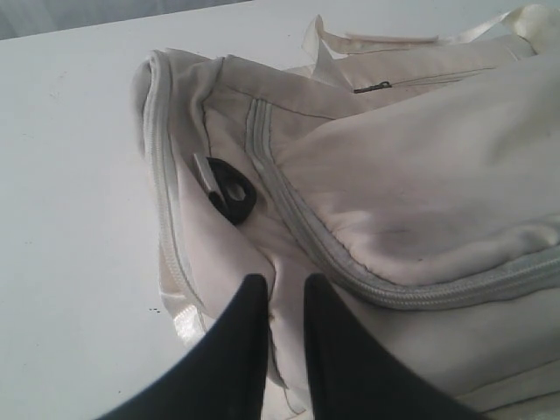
### In this image, which is closer: point (137, 83) or point (222, 217)?
That's point (222, 217).

### In this image, which is closer: point (549, 318) or point (73, 196)?
That's point (549, 318).

### In this image, which is closer: point (531, 283) or point (172, 178)?
That's point (531, 283).

### I want to know how far point (307, 365) is from the camera.
The camera is 10.8 centimeters from point (307, 365).

### Measure the straight-line distance from point (73, 196) to point (172, 178).
About 25.3 centimeters, straight-line.

### Straight-line distance, point (307, 365) to point (531, 283)?
About 10.8 centimeters.

